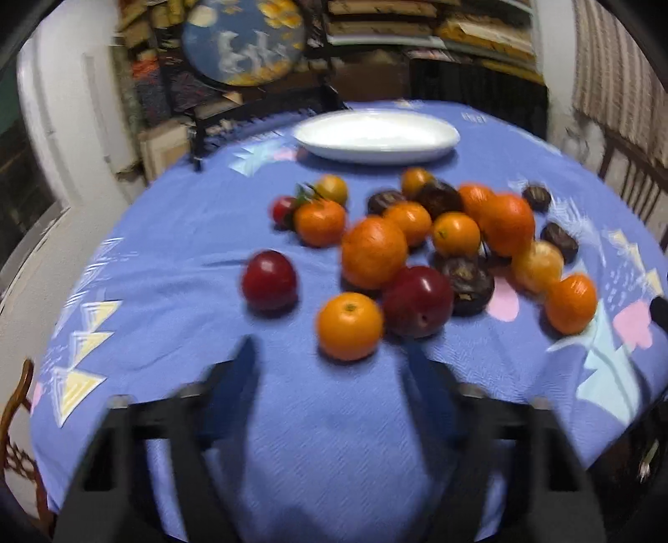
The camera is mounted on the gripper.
which is deeper the orange at (349, 325) or the small red fruit at (270, 277)
Looks like the small red fruit.
Before I do anything, I need to know how wide the small red fruit at (270, 277) is. Give it in inches.
About 1.4 inches.
how wide would u say the orange at (349, 325) is
Give it in inches.
Close to 1.3 inches.
distance camera the white plate
Give it in inches.
It's about 15.7 inches away.
